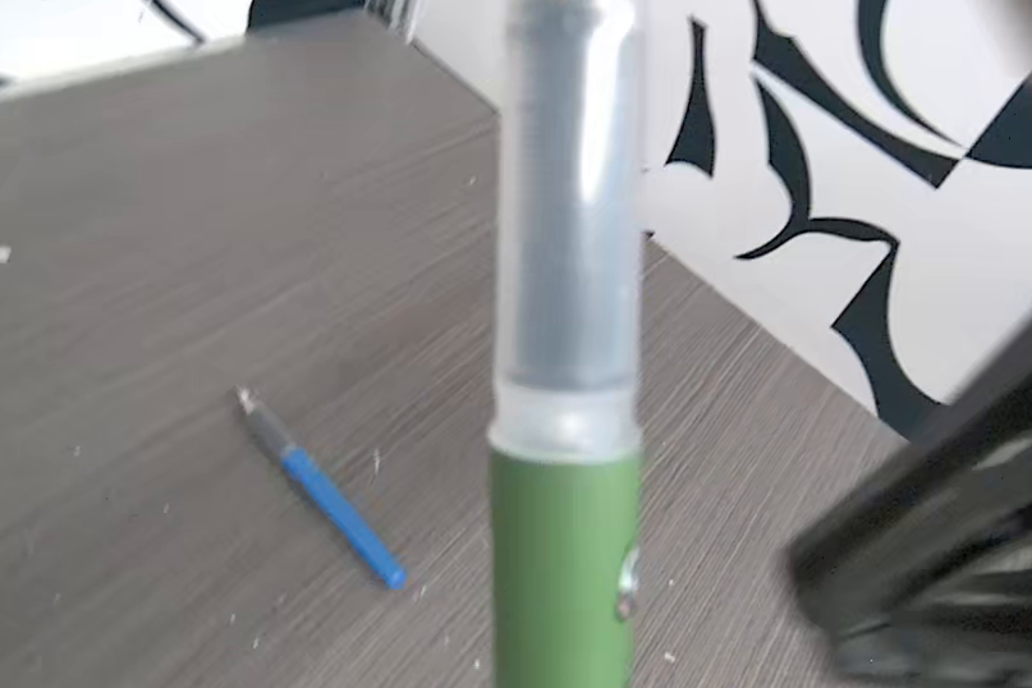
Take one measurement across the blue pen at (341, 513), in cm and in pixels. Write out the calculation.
True size: about 12.4 cm
Edges: (236, 397), (404, 584)
Size in pixels = sqrt((404 - 236)^2 + (584 - 397)^2) = 251 px
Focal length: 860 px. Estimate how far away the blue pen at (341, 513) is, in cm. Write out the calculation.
Distance = focal length * true size / size in pixels = 860 * 12.4 / 251 = 42.5 cm
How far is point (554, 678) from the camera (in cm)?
6.6
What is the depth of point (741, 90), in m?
0.662
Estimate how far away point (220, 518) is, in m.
0.388
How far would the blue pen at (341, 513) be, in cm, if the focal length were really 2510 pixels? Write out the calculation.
Distance = focal length * true size / size in pixels = 2510 * 12.4 / 251 = 124.0 cm
